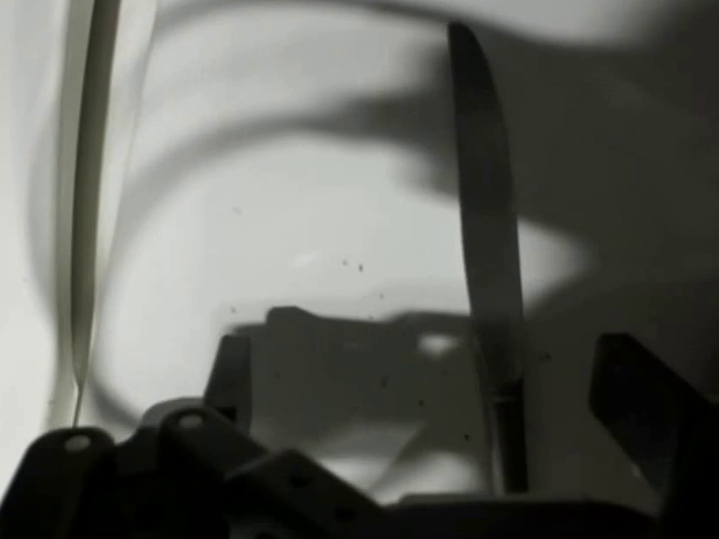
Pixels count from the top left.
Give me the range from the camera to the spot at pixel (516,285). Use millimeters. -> Around 196 mm.
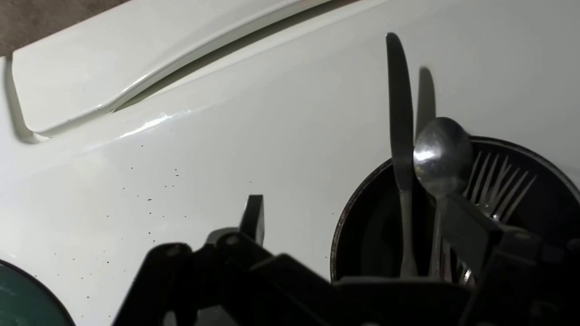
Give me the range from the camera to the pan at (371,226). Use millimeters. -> Around 281 mm.
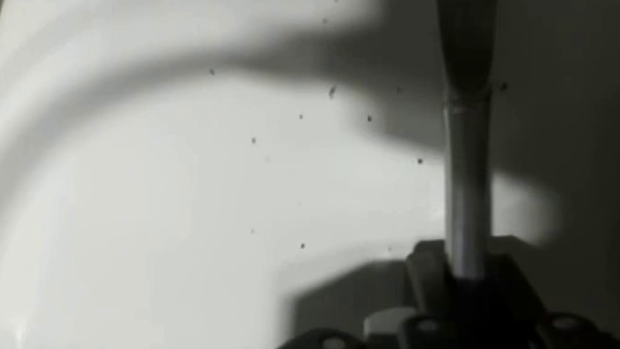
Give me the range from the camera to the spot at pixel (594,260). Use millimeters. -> Around 188 mm.
